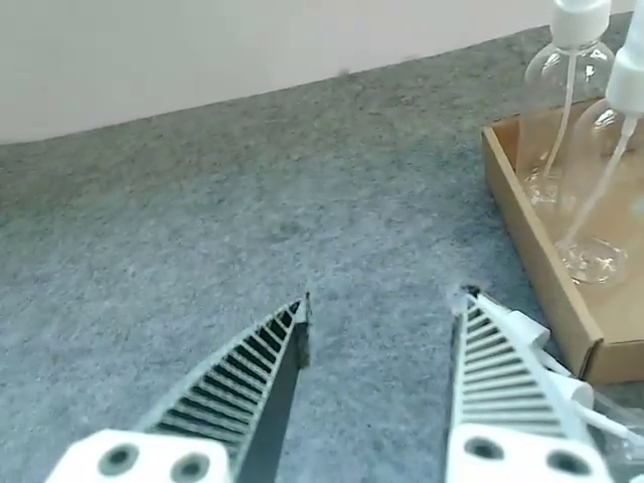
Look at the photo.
**Please report the distance between the lens and the point at <306, 27>. [cm] Round it. Write numbers in words.**
Forty-one centimetres.

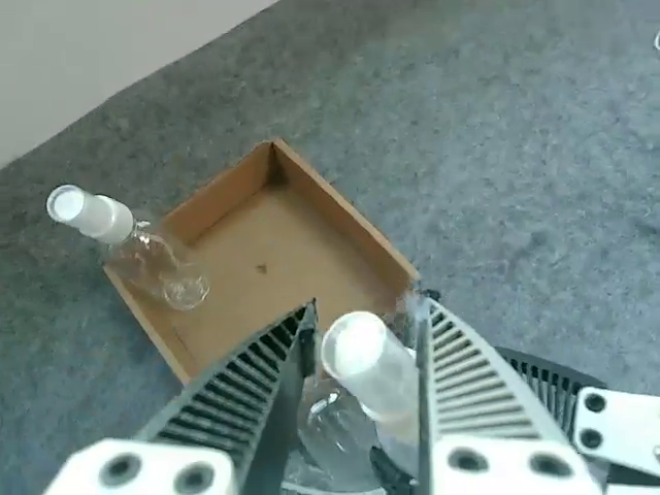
**Please report the distance between the lens and the point at <356, 138>. [cm] Round it. Write numbers in words.**
Thirty-nine centimetres.

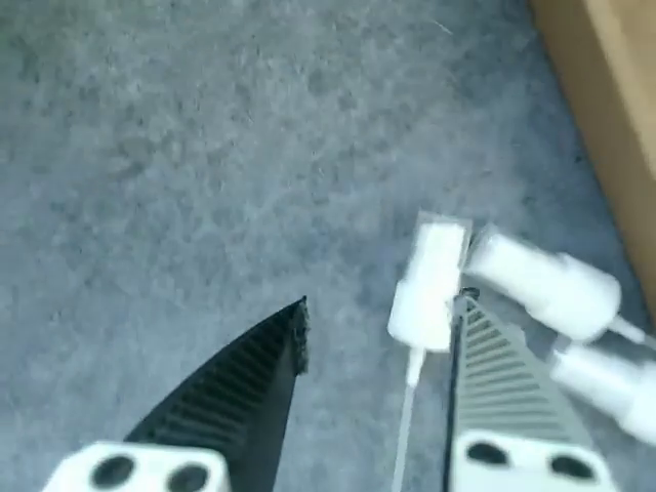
**Please report the distance between the lens and the point at <276, 272>. [cm] Round it. Write numbers in words.**
Seventeen centimetres.

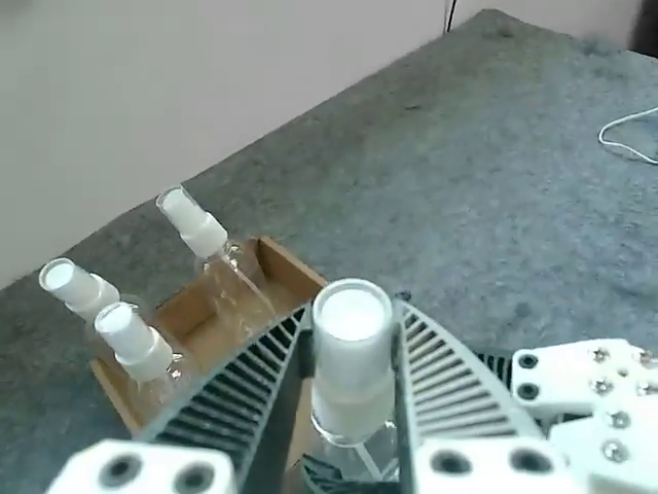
**Please report the distance between the lens and the point at <143, 443>. [cm] Round it. Write numbers in words.**
Eight centimetres.

